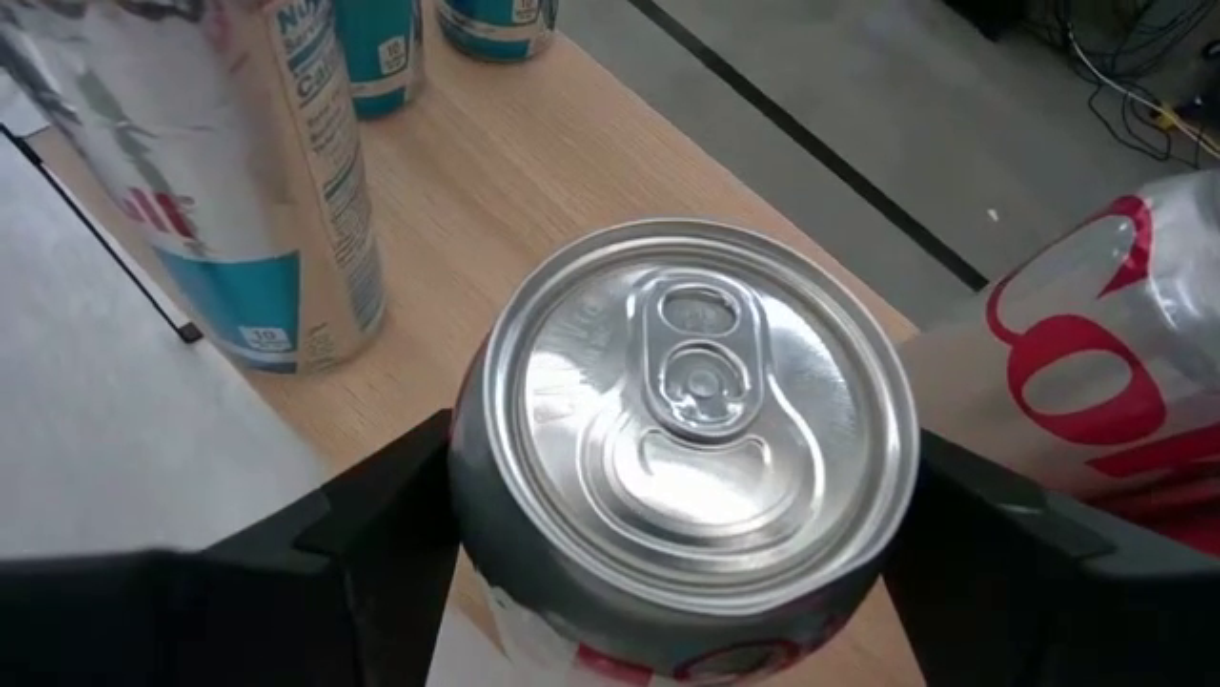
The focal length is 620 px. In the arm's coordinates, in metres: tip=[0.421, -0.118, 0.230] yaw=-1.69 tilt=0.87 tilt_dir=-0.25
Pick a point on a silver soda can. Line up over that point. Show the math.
Silver soda can: pixel (696, 411)
Where the gripper would land: (669, 449)
Gap right in the picture ≈ -0.005 m (measured in the arm's xy plane; from this camera angle, the point appears right of the landing spot)
Gap up in the picture ≈ -0.007 m (measured in the arm's xy plane; from this camera angle, the point appears above the landing spot)
Picture right, in the arm's axes = (cos(yaw), sin(yaw)) = (cos(-1.69), sin(-1.69)) = (-0.119, -0.993)
Picture up, in the arm's axes = (-sin(yaw), cos(yaw)) = (0.993, -0.119)
Move = gap right × picture right + gap up × picture up = -0.005 × (-0.119, -0.993) + (-0.007) × (0.993, -0.119) = (-0.006, 0.006) m
Target = tip + move = (0.421, -0.118) + (-0.006, 0.006) = (0.415, -0.112) m
Distance to move = √((-0.006)² + 0.006²) = 0.008 m
Lined up to begin with (within 0.02 m)? 0.008 < 0.02, so yes
